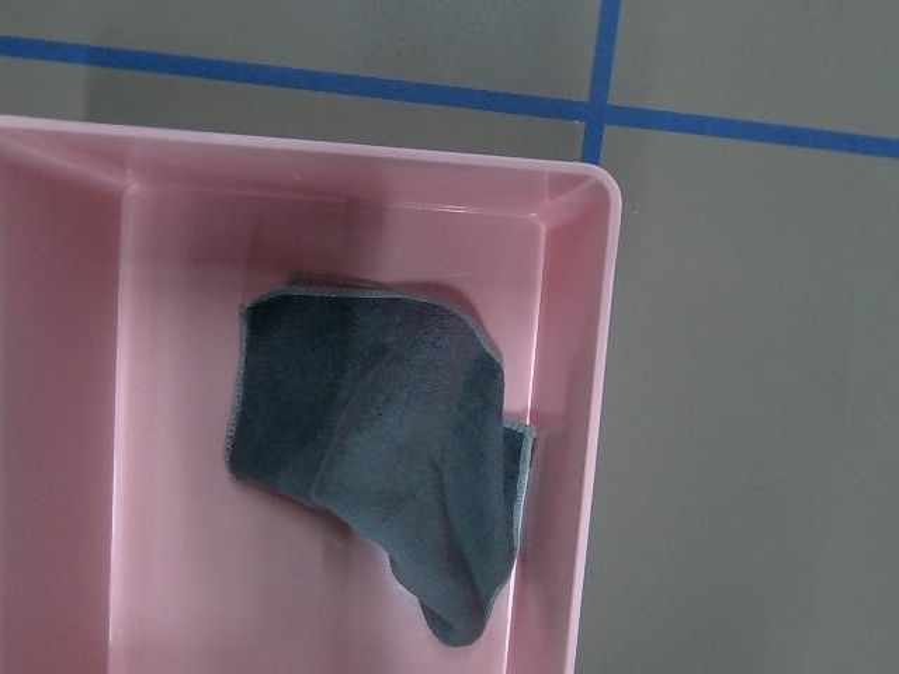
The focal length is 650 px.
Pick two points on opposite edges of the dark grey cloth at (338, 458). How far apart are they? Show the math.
Physical size ~ 16.3 cm
Edges: (226, 444), (524, 482)
Size in the image = sqrt((524 - 226)**2 + (482 - 444)**2) = 300 px
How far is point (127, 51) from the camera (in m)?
0.34
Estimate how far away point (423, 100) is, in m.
0.34
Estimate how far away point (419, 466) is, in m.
0.32
